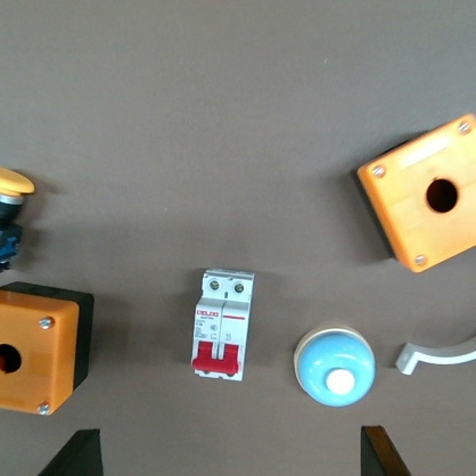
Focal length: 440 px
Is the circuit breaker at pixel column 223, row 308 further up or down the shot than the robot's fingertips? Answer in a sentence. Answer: In the shot, the circuit breaker at pixel column 223, row 308 appears further up.
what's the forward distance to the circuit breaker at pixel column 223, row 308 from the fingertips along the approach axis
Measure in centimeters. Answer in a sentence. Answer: In the pointing direction, the distance still to close between the jaws and the circuit breaker at pixel column 223, row 308 is 13.8 cm.
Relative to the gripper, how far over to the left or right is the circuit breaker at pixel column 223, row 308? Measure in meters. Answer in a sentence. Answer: The arm's lateral step to align the jaws with the circuit breaker at pixel column 223, row 308 is 0.012 m left.
